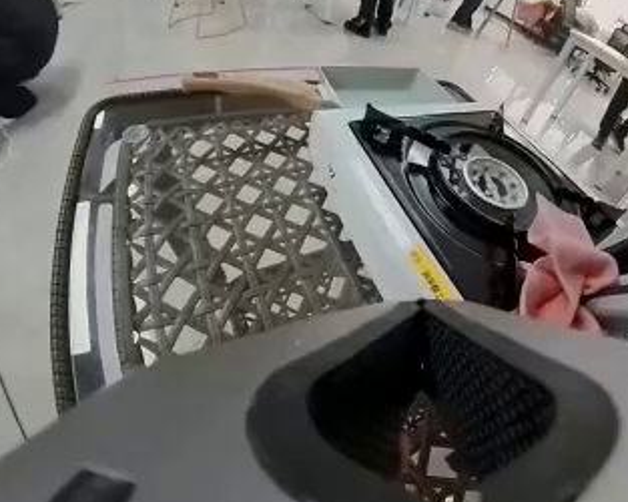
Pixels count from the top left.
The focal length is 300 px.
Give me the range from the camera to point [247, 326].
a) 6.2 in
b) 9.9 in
b) 9.9 in
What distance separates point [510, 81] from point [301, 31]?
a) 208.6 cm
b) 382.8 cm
a) 208.6 cm
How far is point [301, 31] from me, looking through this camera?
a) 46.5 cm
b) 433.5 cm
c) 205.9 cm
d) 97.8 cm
c) 205.9 cm
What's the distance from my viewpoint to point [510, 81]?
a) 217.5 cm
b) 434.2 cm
a) 217.5 cm
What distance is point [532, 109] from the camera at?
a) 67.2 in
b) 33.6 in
a) 67.2 in
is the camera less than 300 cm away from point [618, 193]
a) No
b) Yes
b) Yes
